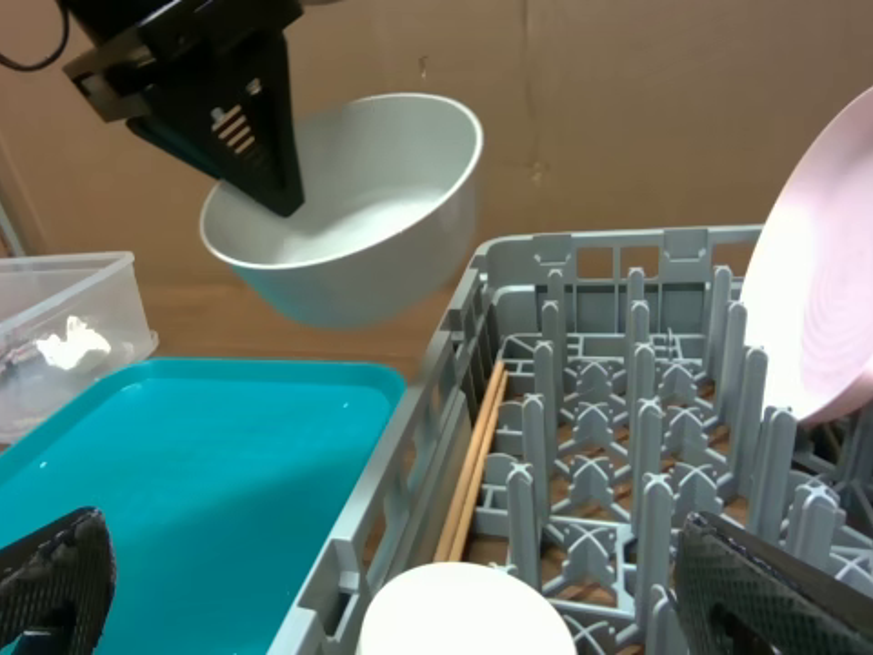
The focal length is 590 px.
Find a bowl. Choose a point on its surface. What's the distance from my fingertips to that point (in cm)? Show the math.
Where the fingertips would meet: pixel (389, 542), depth ≈ 9.5 cm
Bowl: pixel (342, 262), depth ≈ 21.2 cm
Forward = object depth - fingertip depth = 21.2 - 9.5 = 11.7 cm
Right of the fingertips ≈ -1.7 cm
Down from the fingertips ≈ -5.7 cm
Distance = √(forward² + right² + down²) = √(11.7² + (-1.7)² + (-5.7)²) = 13.1 cm
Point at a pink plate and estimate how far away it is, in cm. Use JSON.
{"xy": [862, 255], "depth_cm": 30.5}
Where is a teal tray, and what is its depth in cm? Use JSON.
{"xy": [211, 448], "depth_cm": 44.6}
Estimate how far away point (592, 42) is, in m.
0.51
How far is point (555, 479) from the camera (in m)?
0.35
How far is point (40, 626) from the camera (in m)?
0.08
